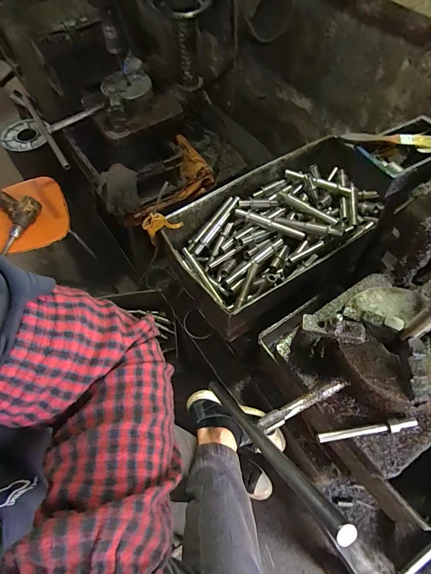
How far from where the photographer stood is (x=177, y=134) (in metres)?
1.400

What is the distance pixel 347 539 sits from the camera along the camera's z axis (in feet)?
0.995

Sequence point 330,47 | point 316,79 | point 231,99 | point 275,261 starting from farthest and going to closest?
point 231,99, point 316,79, point 330,47, point 275,261

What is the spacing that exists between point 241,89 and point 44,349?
6.970ft

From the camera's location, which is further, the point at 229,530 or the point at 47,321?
the point at 229,530

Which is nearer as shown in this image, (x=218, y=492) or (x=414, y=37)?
(x=218, y=492)

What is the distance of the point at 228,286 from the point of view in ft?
2.693

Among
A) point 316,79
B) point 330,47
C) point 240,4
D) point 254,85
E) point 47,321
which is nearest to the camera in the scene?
point 47,321

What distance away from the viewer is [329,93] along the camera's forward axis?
5.208ft

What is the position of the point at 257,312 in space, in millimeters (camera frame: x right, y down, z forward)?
(96, 60, 786)

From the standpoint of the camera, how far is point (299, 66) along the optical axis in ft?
5.319

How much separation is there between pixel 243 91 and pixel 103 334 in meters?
2.094

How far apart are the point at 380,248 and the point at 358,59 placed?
86.0 centimetres

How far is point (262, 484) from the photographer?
3.838ft

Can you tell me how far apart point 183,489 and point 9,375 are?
578 mm

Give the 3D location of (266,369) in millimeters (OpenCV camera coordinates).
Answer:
(133, 214, 880)

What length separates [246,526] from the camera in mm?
581

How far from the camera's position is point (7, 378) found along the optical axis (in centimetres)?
20.2

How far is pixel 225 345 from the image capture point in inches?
39.59

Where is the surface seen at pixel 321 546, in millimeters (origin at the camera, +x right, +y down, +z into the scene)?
(358, 876, 1129)

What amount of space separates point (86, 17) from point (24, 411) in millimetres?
1962

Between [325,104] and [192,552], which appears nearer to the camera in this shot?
[192,552]

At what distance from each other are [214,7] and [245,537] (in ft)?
4.580
